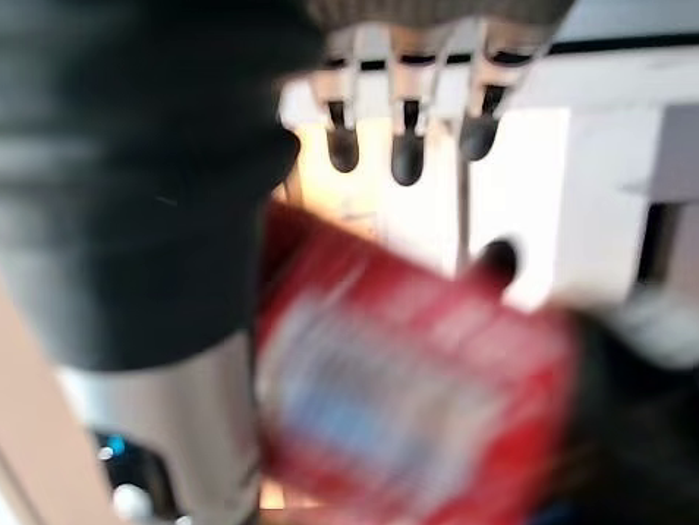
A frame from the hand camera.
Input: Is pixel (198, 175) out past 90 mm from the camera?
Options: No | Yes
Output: No
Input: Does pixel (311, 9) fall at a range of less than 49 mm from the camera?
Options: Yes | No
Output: No
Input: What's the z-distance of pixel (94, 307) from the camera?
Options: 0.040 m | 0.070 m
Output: 0.070 m
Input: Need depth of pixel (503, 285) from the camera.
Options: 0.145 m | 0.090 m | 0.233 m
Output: 0.145 m
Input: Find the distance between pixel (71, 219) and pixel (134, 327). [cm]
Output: 2.0 cm
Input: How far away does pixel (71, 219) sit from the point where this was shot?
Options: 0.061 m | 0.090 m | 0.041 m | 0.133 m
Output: 0.061 m
